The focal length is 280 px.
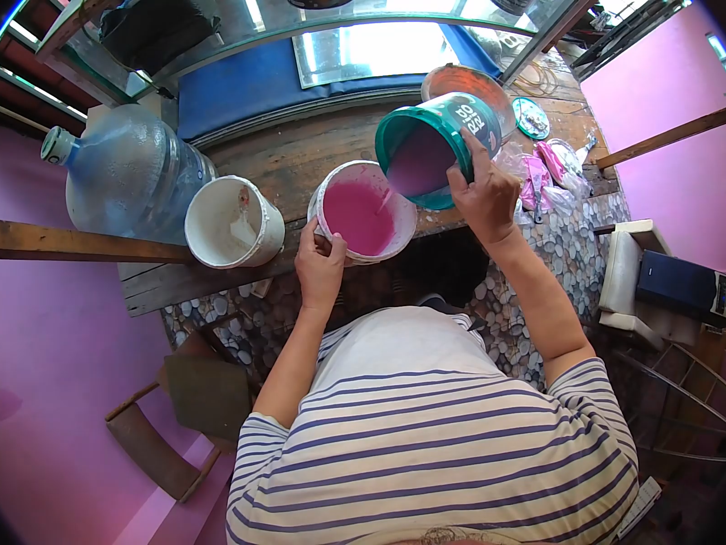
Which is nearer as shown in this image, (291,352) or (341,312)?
(291,352)

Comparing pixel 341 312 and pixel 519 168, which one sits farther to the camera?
pixel 341 312

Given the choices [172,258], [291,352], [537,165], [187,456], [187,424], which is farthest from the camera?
[187,424]

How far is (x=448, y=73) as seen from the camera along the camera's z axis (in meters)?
0.554

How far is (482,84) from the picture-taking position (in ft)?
1.851

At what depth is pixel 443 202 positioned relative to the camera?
428 millimetres

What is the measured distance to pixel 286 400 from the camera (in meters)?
0.375

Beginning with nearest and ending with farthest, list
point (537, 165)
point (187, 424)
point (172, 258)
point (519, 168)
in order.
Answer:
point (172, 258) < point (519, 168) < point (537, 165) < point (187, 424)

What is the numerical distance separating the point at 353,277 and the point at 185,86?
3.666ft

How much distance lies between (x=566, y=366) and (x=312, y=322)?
390mm

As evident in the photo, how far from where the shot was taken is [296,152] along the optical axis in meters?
0.662

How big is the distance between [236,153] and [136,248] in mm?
388

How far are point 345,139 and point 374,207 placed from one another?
213mm

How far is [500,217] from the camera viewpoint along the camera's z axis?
321 mm

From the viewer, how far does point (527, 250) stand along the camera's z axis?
1.100 feet

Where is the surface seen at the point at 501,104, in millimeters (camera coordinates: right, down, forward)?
(363, -434, 563)

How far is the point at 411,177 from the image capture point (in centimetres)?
45.2

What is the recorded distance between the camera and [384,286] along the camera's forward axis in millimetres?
1353

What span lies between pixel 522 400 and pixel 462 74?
72.3 cm

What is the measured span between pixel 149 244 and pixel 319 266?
365mm

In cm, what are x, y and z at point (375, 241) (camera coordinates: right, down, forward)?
(3.0, -7.2, 65.2)

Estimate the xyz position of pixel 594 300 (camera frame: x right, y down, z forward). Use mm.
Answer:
(1654, 200, 1470)
